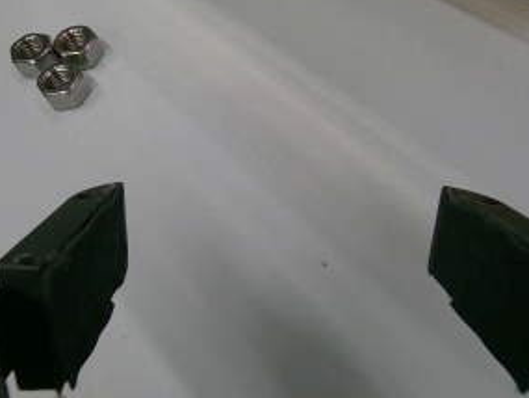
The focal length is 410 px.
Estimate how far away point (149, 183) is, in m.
0.175
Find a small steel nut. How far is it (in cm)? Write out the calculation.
Position in the image: (65, 88)
Edges: (47, 97), (83, 73)
Size in pixels = √((83 − 47)² + (97 − 73)²) = 43 px
Physical size ≈ 2.0 cm
Depth = focal length × physical size ÷ size in pixels = 410 × 2.0 ÷ 43 = 19.1 cm
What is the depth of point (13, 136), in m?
0.194
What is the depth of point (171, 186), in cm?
17.3
